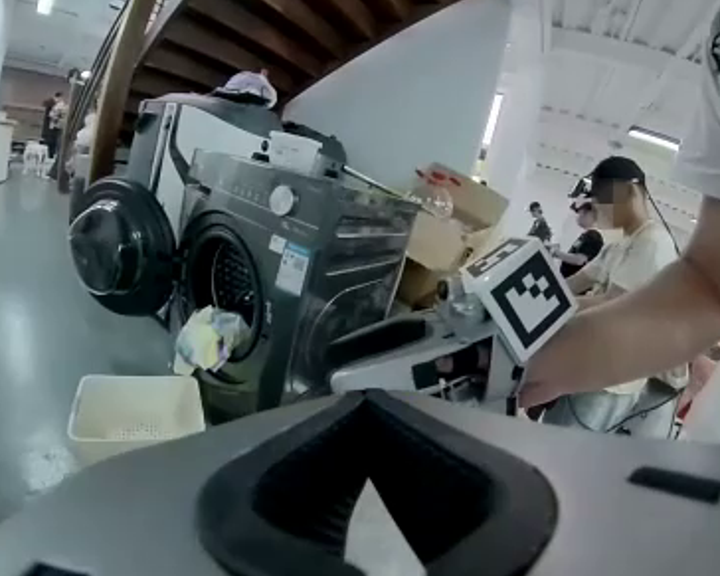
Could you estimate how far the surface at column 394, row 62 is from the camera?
about 1.76 m
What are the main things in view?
Washing machine, cloth, basket, cardboard boxes, stairs, people, black-and-white marker, gripper
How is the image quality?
Slightly blurry, with wide-angle distortion
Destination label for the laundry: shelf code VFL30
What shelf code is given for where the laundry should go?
VFL30
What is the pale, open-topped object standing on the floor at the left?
It is a cream-coloured plastic basket.
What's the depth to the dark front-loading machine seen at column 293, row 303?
about 0.67 m
